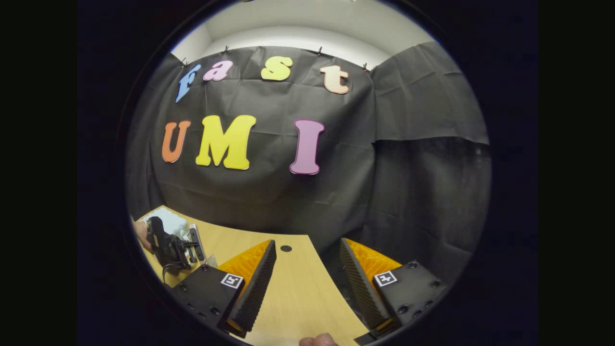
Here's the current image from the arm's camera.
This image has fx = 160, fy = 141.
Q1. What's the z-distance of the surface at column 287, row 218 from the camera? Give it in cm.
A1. approx. 76.7 cm

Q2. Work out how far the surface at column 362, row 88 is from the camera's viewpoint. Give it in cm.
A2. approx. 85.2 cm

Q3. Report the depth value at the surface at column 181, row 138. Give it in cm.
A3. approx. 62.3 cm

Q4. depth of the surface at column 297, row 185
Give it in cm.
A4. approx. 75.6 cm

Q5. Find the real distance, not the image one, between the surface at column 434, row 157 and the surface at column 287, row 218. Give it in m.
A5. approx. 0.835 m

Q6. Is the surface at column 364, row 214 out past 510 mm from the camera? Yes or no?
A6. yes

